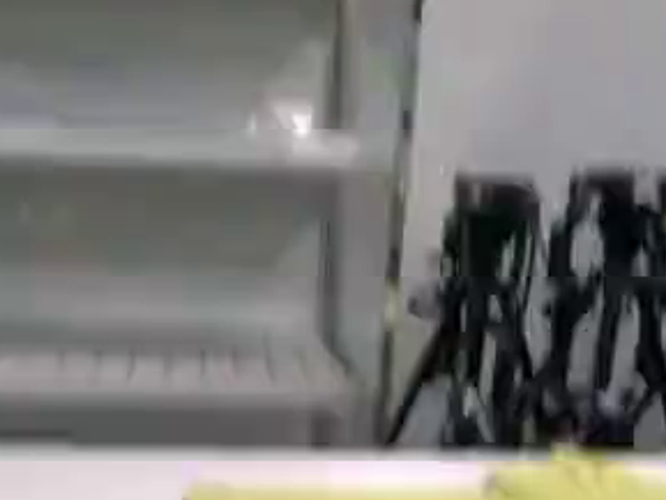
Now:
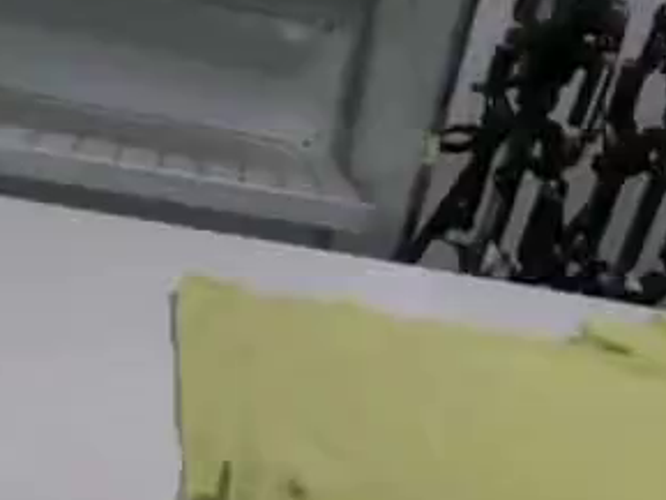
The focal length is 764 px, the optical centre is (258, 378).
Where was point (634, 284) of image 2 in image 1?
[609, 403]
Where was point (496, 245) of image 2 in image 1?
[475, 389]
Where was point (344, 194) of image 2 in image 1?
[329, 369]
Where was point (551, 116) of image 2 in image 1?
[498, 276]
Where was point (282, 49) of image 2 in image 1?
[262, 250]
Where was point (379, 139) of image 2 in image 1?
[351, 320]
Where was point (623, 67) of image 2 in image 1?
[550, 229]
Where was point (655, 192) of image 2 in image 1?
[609, 320]
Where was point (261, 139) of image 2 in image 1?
[255, 326]
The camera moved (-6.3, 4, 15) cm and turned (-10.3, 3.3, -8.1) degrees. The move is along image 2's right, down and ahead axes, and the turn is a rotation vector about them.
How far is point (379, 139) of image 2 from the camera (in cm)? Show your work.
Match in image 1: (351, 320)
Lens distortion: small
Corrected for the turn = (351, 320) rotated by (10.3, -3.3, 8.1) degrees = (326, 191)
Parallax in x = 326 − 379 = -53 px
Pixels from centre = 326 − 258 = 68 px
Depth = (focal length × move right − pixels from centre × move ahead) ÷ parallax = (764 × (-6.3) − 68 × 15) ÷ (-53) = (-4813.2 − 1020) ÷ (-53) = -5833.2 ÷ (-53) = 110.1 cm
